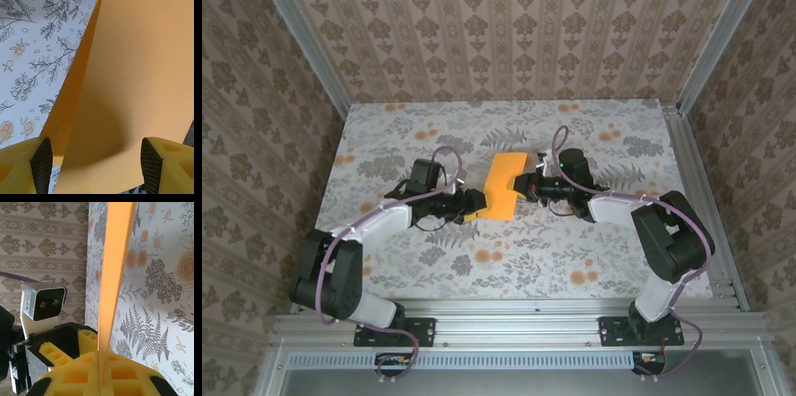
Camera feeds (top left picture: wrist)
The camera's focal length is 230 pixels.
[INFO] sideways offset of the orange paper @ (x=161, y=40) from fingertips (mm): 26 to the right
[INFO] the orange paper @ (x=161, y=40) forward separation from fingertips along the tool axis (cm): 1.9
